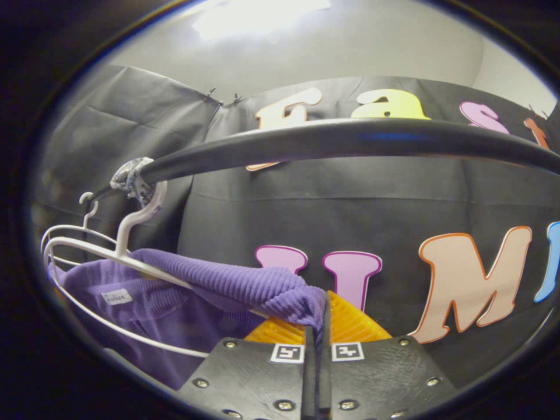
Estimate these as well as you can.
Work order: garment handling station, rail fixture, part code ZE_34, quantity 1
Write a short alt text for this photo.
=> A gripper holds a purple ribbed garment on a white hanger beneath a black rail, with colourful letters on a dark backdrop.
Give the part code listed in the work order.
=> The part code is ZE_34.
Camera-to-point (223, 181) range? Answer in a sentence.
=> That's 60.0 centimetres.
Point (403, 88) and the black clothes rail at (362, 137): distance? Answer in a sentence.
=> That's roughly 69.5 centimetres.
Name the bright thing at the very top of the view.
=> It is a ceiling light.
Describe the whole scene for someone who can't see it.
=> A wide-angle view shows a purple ribbed garment on a white hanger, with part of its fabric between the jaws of a gripper at the bottom. A black rail curves across the upper part of the view. Behind it, large pastel and yellow letters are fixed to black sheeting under a bright ceiling light.
